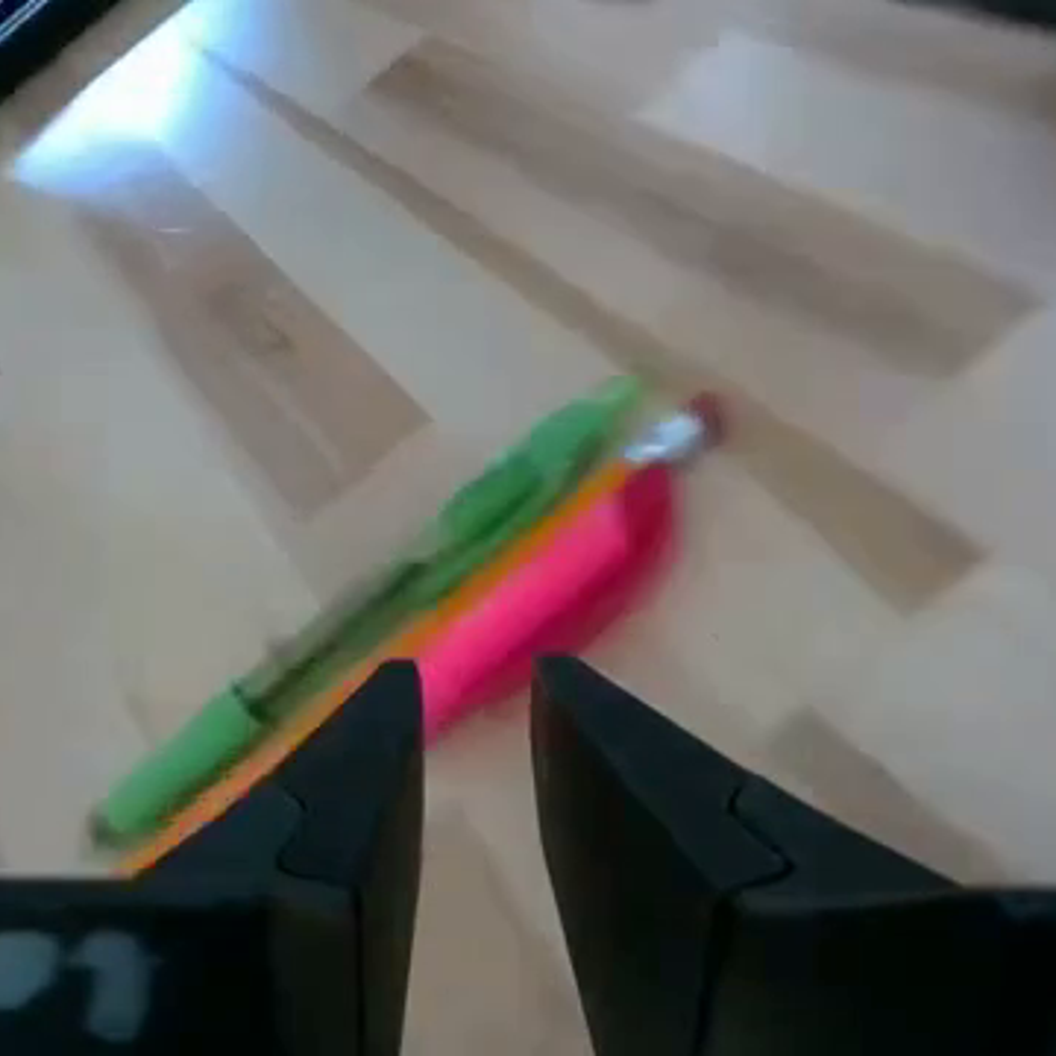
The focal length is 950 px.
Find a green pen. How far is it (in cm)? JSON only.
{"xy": [503, 500], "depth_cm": 17.8}
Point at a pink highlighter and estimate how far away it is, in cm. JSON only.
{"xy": [555, 602], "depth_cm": 15.9}
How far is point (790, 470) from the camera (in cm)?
16.4
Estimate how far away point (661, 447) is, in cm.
17.1
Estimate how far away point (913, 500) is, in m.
0.151
